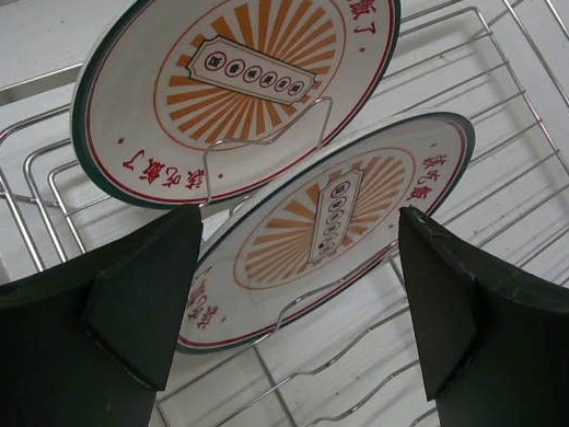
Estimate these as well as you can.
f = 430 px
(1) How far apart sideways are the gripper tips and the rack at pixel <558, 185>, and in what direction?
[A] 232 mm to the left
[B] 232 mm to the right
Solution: [B]
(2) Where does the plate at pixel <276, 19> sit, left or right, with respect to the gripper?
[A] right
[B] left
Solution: [B]
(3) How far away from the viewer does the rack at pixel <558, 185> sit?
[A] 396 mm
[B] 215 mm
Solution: [A]
